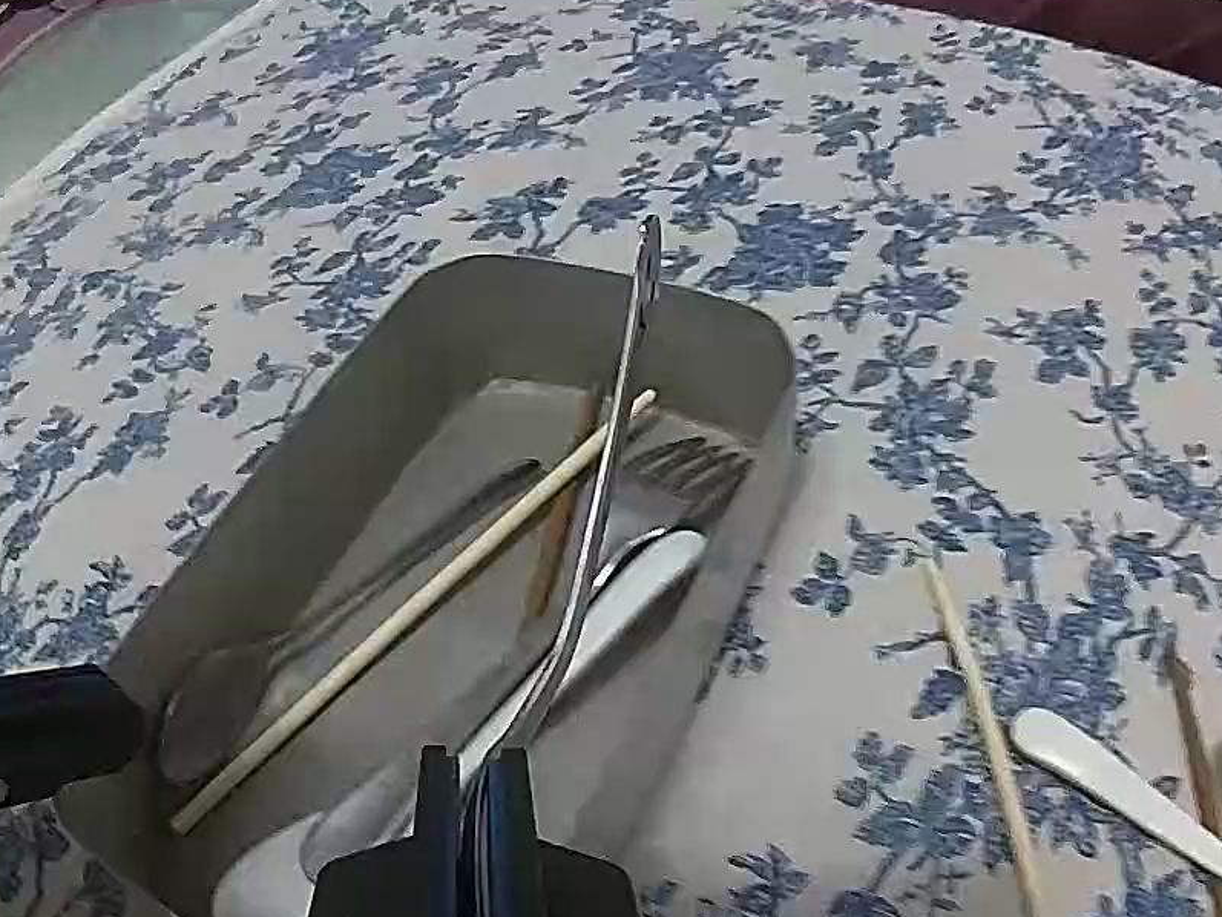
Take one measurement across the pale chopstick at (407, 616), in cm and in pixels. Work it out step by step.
Physical size: about 17.6 cm
Edges: (172, 831), (605, 436)
Size in pixels = sqrt((605 - 172)^2 + (831 - 436)^2) = 586 px
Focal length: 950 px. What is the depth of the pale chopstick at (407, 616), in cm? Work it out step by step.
Distance = focal length * physical size / size in pixels = 950 * 17.6 / 586 = 28.5 cm
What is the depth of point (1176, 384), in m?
0.267
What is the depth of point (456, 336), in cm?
30.4
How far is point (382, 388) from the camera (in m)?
0.287
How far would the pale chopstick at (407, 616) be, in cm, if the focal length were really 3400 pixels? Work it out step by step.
Distance = focal length * physical size / size in pixels = 3400 * 17.6 / 586 = 102.1 cm
